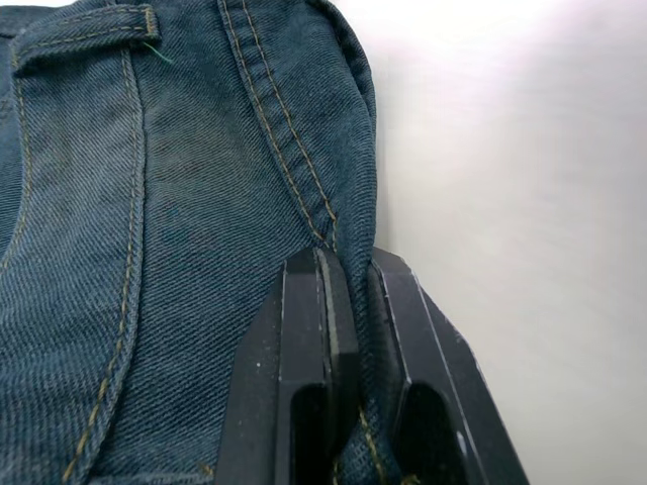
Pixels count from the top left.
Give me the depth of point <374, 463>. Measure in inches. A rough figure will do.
roughly 3 in
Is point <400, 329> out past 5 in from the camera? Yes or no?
no
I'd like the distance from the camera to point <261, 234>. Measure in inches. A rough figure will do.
roughly 4 in
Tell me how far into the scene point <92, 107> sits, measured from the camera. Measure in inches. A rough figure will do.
roughly 5 in
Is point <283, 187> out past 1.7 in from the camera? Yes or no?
yes
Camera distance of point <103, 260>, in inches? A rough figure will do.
roughly 4 in
